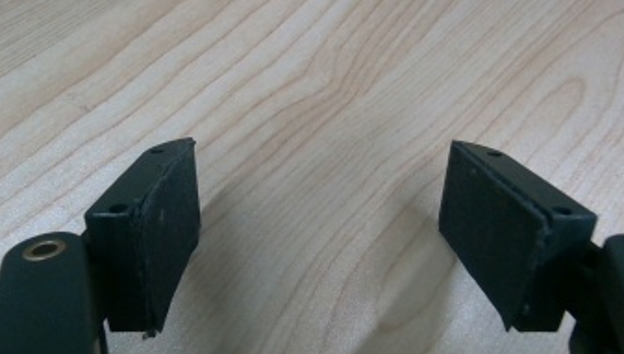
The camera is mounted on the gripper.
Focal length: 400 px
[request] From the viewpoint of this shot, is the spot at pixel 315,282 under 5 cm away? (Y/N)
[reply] N.
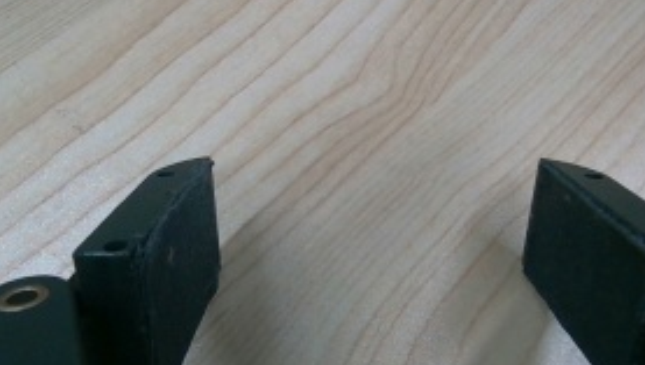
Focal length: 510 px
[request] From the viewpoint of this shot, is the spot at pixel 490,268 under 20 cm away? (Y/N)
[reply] Y.
